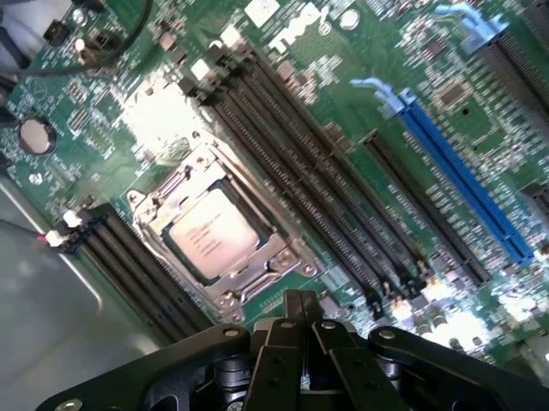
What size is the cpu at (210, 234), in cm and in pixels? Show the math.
Actual span ≈ 3.9 cm
Opposite edges: (189, 210), (235, 262)
Apparent span = √((235 - 189)² + (262 - 210)²) = 69 px
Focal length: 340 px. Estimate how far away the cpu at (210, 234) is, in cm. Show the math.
Depth = focal length · actual span / apparent span = 340 · 3.9 / 69 = 19.2 cm
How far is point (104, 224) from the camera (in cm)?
20.6
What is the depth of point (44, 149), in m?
0.201
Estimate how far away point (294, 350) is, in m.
0.093
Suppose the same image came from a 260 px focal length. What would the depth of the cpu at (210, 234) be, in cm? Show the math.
Depth = focal length · actual span / apparent span = 260 · 3.9 / 69 = 14.7 cm
